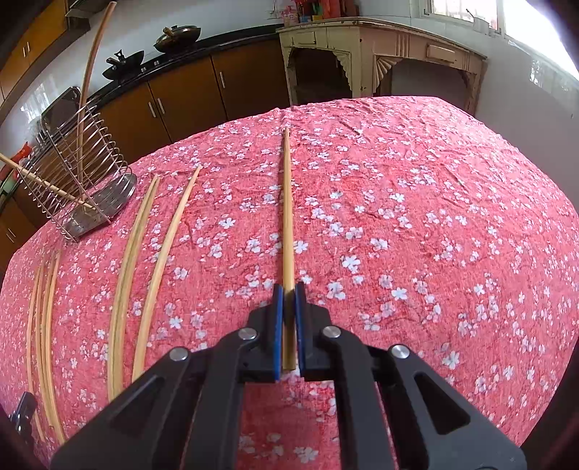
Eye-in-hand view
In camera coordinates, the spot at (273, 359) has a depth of 7 centimetres.
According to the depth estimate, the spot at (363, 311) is 11 centimetres from the camera.
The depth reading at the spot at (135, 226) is 17 centimetres.
